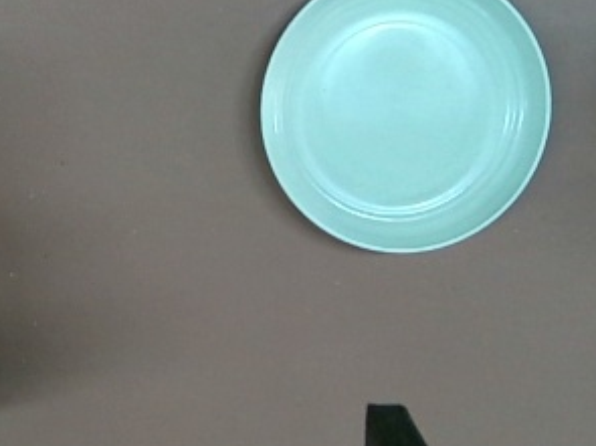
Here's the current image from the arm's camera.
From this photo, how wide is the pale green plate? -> Around 19.9 centimeters across.
